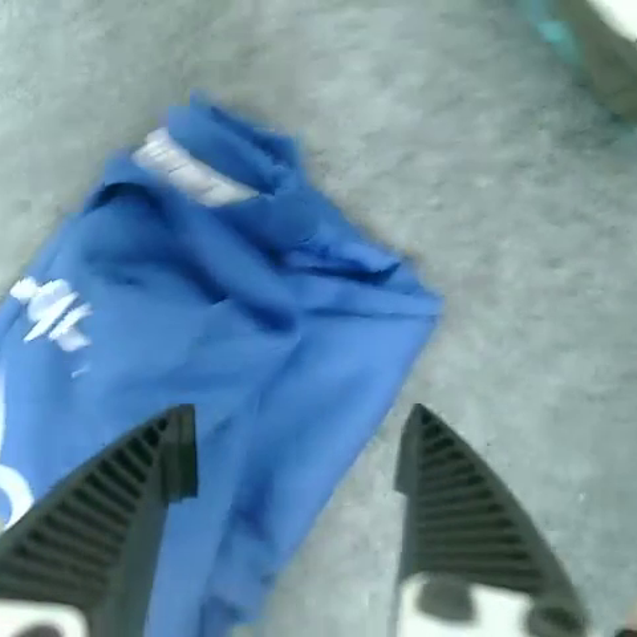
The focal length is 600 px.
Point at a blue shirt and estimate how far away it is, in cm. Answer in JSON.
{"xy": [193, 332], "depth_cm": 19.8}
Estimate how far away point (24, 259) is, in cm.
23.1
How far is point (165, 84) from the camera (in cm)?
22.4
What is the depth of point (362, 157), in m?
0.221
